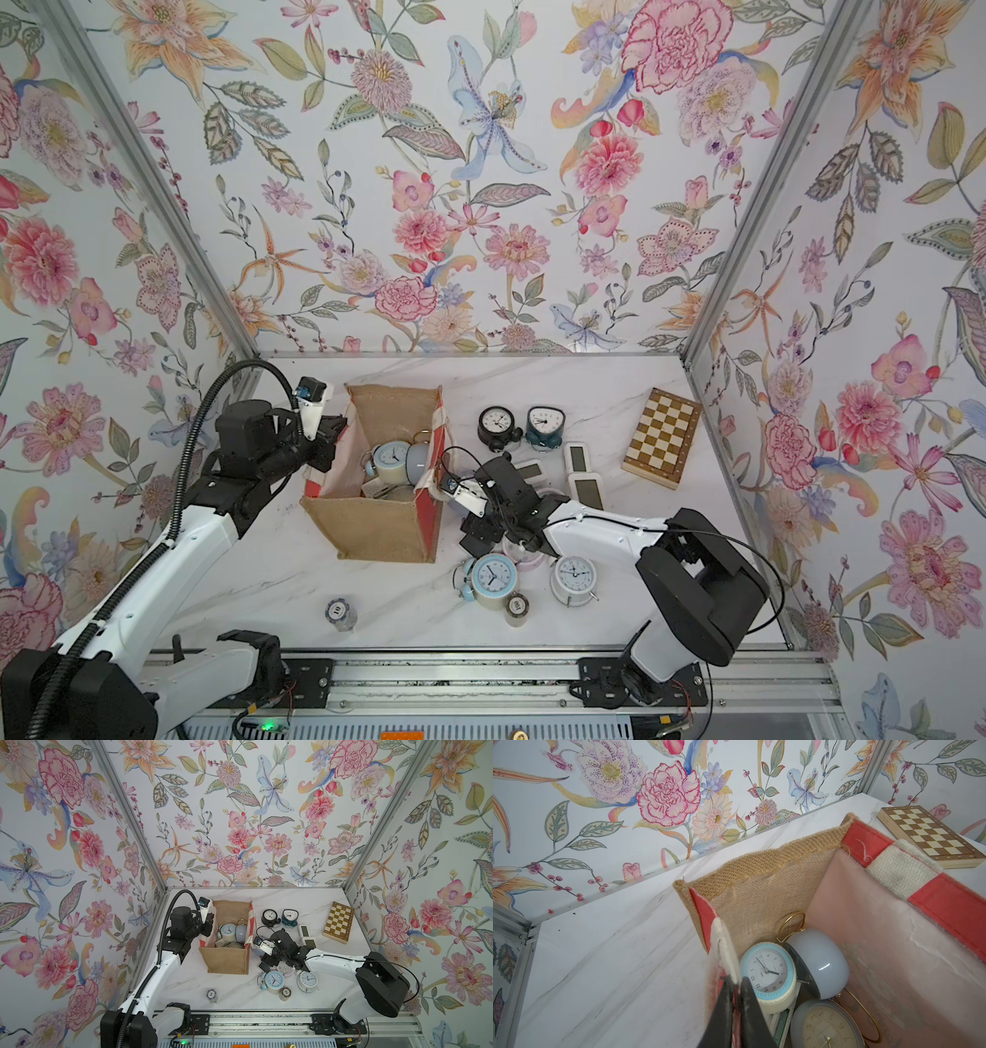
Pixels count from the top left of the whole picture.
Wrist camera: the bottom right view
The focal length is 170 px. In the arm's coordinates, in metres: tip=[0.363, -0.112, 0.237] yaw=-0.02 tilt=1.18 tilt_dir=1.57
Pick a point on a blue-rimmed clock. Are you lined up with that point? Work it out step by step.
Blue-rimmed clock: at (770, 972)
Where the gripper would land if lowered straight down: (737, 987)
Gap right in the picture ≈ 0.039 m
Gap up in the picture ≈ 0.052 m
Picture right, in the arm's axes = (cos(yaw), sin(yaw)) = (cos(-0.02), sin(-0.02)) = (1.000, -0.020)
Picture up, in the arm's axes = (-sin(yaw), cos(yaw)) = (0.020, 1.000)
Move = gap right × picture right + gap up × picture up = 0.039 × (1.000, -0.020) + 0.052 × (0.020, 1.000) = (0.040, 0.051) m
Goal = tip + move = (0.363, -0.112) + (0.040, 0.051) = (0.403, -0.061) m
Length of the move = √(0.040² + 0.051²) = 0.065 m
Lined up (within 0.02 m)? 0.065 ≥ 0.02, so no
